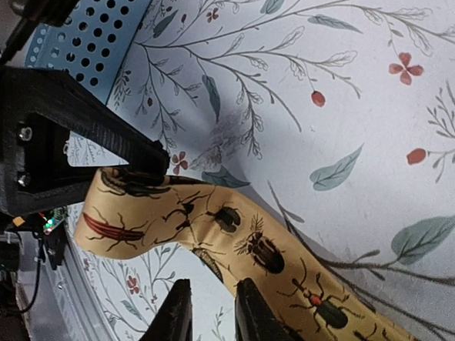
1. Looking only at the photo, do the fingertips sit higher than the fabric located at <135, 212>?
No.
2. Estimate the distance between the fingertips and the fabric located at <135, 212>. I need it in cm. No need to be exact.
Roughly 4 centimetres.
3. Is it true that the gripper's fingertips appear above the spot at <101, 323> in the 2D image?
Yes.
